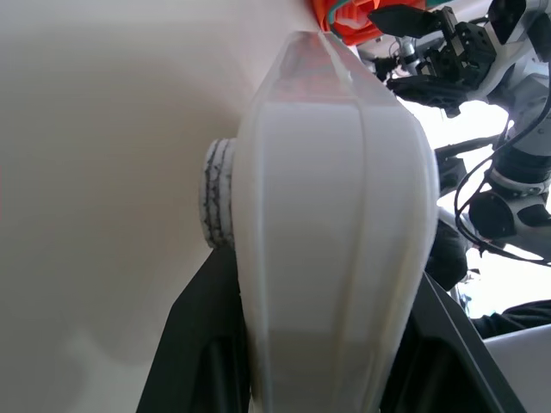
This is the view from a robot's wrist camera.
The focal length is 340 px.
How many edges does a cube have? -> A cube has 12 edges.
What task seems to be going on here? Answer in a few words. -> A robot handling an object
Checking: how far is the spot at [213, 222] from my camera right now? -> ~67 mm
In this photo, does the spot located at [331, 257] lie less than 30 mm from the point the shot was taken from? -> No
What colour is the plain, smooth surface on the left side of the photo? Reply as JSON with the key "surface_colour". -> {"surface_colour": "white"}
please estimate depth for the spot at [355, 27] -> ~421 mm
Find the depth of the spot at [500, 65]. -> ~275 mm
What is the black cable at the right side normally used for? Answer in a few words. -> Carrying power or signals
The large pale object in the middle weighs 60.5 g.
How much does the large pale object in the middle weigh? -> The large pale object in the middle weighs 60.5 g.
